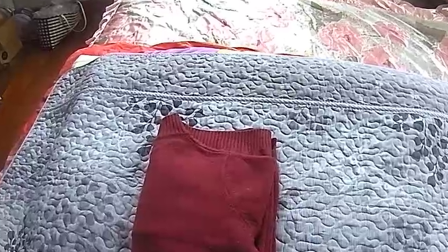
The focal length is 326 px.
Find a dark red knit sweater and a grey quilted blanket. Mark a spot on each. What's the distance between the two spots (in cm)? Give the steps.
Dark red knit sweater: pixel (209, 207), depth ≈ 51.5 cm
Grey quilted blanket: pixel (366, 204), depth ≈ 55.1 cm
Gap across the image ≈ 27.7 cm
Depth gap = 55.1 − 51.5 = 3.6 cm
Straight-line distance = √(gap across the image² + depth gap²) = √(27.7² + 3.6²) = 27.9 cm
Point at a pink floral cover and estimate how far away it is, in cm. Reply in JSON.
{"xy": [312, 18], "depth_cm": 125.6}
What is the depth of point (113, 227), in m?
0.53
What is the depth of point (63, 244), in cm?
50.7
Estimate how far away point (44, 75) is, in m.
1.87
